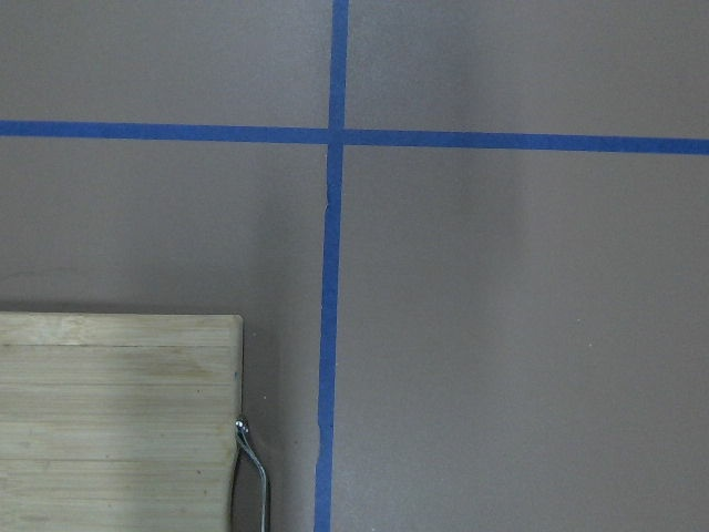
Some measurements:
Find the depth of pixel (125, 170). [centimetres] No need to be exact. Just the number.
33
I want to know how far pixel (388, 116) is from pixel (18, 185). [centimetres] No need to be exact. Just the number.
24
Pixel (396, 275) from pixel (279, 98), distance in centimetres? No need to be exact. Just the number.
14
